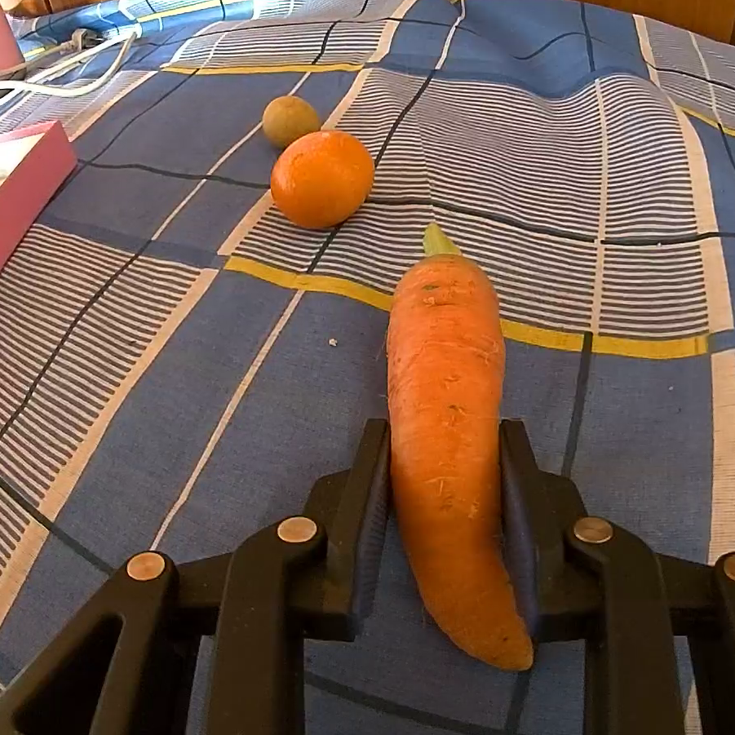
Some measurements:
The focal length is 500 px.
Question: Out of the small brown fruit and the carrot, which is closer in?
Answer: carrot

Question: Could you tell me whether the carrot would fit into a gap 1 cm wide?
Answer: No.

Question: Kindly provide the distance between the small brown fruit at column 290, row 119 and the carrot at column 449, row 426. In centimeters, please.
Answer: 16.5

